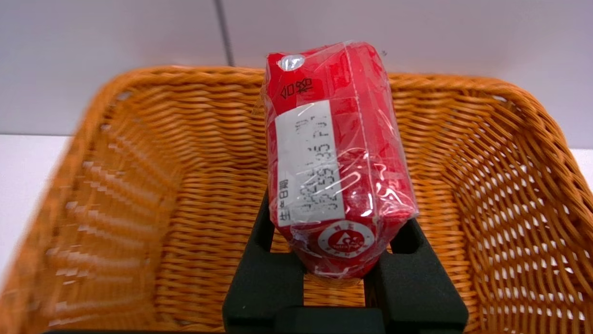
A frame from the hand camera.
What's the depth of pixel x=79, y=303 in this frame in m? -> 0.165 m.
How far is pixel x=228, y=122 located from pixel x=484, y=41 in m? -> 0.189 m.
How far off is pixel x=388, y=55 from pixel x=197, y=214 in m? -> 0.189 m.
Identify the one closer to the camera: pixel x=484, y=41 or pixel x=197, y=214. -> Pixel x=484, y=41.
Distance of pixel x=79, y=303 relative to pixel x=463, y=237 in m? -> 0.262 m.
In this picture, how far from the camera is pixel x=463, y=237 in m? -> 0.245 m.
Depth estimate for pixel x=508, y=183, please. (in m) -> 0.215 m.
